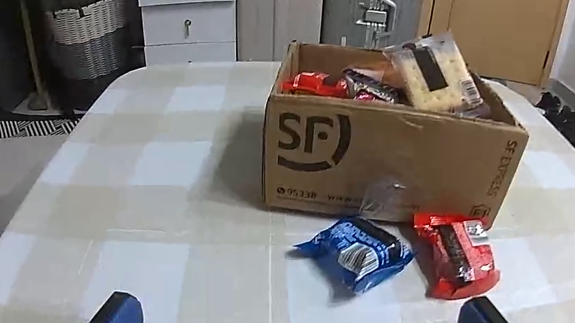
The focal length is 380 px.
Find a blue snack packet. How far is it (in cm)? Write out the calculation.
Pixel: (353, 254)
Opposite edges: (332, 224), (371, 289)
Size in pixels = √((371 − 332)² + (289 − 224)²) = 76 px
Real size ≈ 5.3 cm
Distance = focal length × real size ÷ size in pixels = 380 × 5.3 ÷ 76 = 26.5 cm
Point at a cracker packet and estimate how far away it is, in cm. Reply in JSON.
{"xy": [434, 75], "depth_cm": 28.8}
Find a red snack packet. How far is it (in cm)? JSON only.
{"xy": [458, 254], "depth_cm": 25.1}
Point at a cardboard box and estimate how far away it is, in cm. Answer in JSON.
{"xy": [390, 152], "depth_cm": 26.0}
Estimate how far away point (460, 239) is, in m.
0.262
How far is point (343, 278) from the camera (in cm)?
25.2
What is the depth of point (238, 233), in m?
0.288
